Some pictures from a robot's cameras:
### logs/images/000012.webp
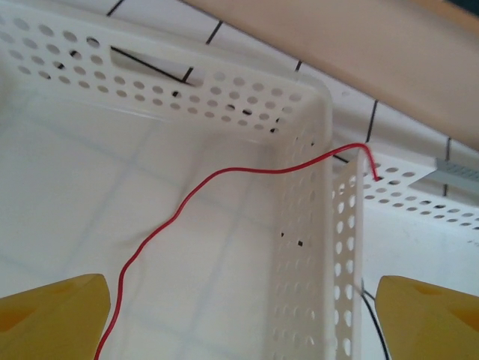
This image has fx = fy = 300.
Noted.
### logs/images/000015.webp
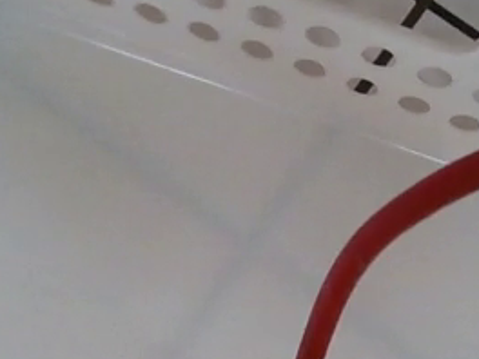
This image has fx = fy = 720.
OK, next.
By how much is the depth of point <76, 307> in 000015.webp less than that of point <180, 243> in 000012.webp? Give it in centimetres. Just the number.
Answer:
4.4
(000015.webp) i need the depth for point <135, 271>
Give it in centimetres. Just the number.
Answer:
19.0
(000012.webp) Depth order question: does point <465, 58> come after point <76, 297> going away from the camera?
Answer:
yes
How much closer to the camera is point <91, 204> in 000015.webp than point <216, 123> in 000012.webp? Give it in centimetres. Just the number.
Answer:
7.2
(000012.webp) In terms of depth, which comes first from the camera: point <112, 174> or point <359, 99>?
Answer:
point <112, 174>
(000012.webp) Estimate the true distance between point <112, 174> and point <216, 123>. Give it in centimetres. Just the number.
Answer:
9.9
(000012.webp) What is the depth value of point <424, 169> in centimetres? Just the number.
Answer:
21.5
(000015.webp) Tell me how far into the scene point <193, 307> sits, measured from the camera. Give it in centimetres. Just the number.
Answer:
18.9
